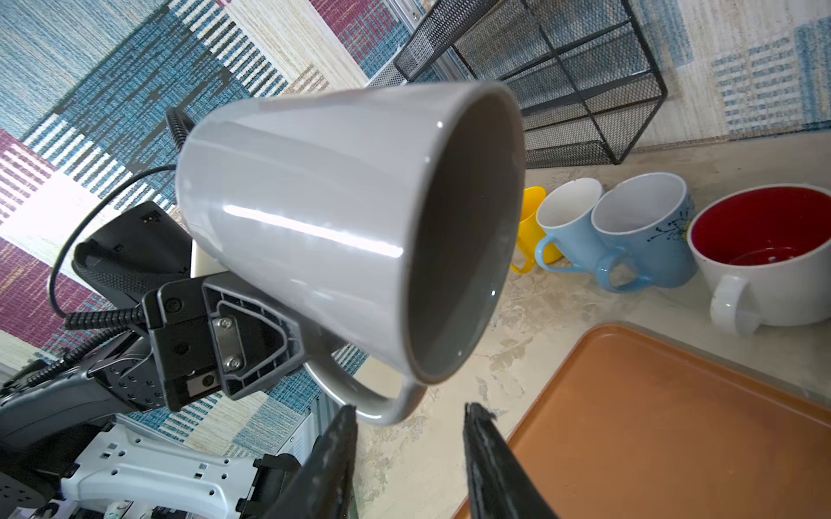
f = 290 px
Sweeping right in the camera image, does the gripper travel toward or away from the yellow mug located at x=529, y=222?
=> Toward
From the wrist camera's view, which side of the yellow mug located at x=529, y=222 faces toward the gripper: left or right?
=> Left
